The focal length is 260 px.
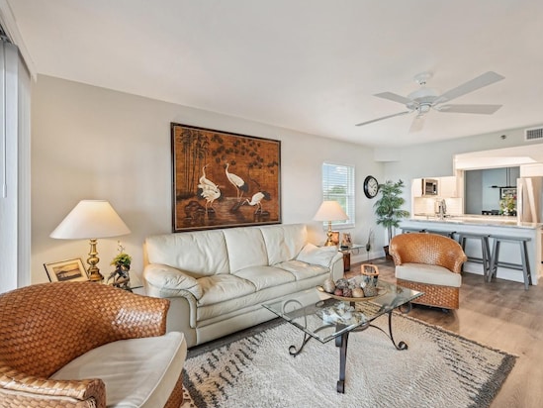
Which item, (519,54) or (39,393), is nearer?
(39,393)

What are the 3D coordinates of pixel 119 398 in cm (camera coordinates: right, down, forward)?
(-63, 80, 113)

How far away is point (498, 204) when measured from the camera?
6.29 m

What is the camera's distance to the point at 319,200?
15.4 ft

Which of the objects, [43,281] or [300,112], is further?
[300,112]

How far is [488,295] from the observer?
11.0ft

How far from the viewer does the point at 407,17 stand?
5.35 feet

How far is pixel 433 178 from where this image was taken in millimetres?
5418

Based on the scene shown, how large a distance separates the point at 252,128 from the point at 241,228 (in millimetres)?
1470

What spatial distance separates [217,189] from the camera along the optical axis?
11.3 ft

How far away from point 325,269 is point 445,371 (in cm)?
154

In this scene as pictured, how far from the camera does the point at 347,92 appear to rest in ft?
9.21

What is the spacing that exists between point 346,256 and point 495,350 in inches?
101

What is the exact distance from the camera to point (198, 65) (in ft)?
7.59

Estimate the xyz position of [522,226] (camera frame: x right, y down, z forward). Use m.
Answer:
(3.76, 0.33, 3.77)

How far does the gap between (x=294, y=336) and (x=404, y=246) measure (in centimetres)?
195

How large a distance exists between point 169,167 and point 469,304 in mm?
3944

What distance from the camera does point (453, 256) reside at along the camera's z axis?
10.0 ft

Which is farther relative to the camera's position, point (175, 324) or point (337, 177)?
point (337, 177)

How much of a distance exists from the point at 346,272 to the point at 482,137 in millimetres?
3480

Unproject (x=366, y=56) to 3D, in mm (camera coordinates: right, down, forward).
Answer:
(776, -1196, 2104)

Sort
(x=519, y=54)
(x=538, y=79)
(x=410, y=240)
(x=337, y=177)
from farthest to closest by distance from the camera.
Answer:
(x=337, y=177), (x=410, y=240), (x=538, y=79), (x=519, y=54)

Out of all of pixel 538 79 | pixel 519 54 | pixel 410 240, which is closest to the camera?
pixel 519 54
